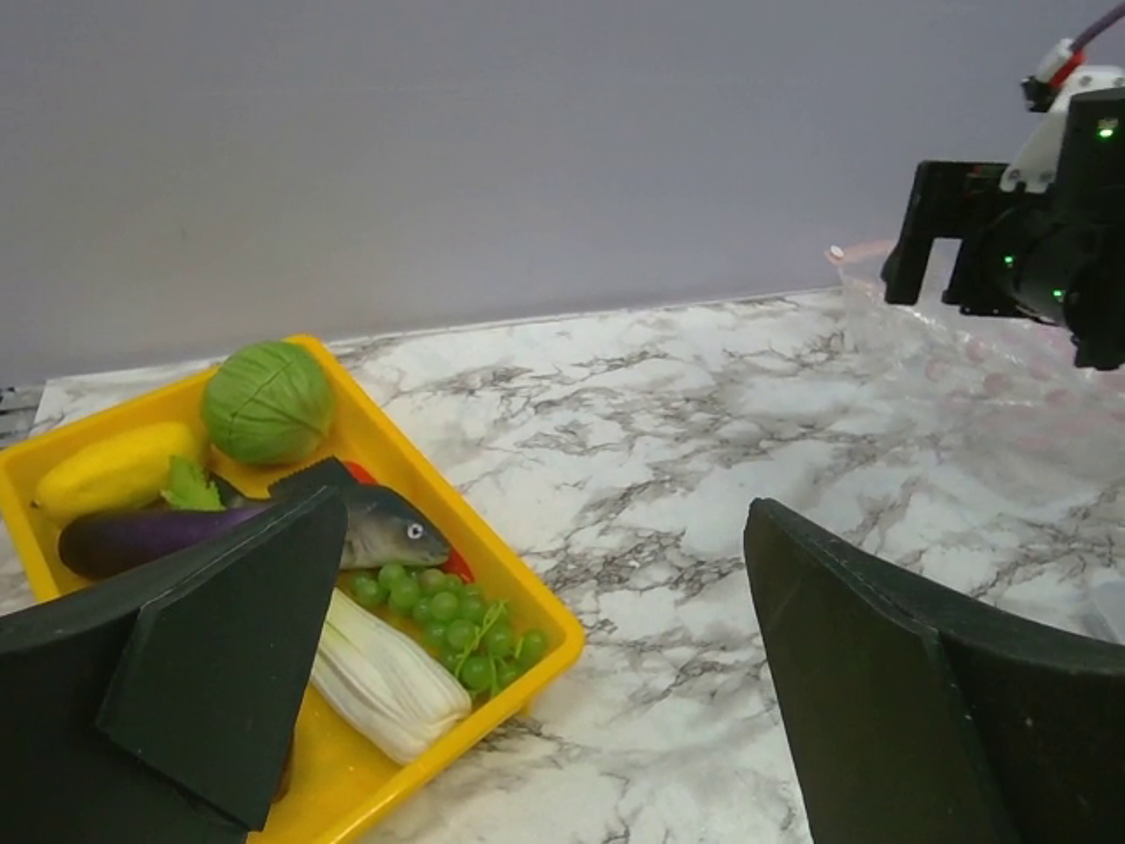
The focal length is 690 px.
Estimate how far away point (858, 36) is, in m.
0.613
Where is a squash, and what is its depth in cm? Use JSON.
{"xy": [115, 472], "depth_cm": 48.2}
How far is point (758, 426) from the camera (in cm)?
64.7
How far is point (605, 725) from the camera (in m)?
0.445
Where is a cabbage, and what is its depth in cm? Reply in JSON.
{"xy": [269, 401], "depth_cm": 50.4}
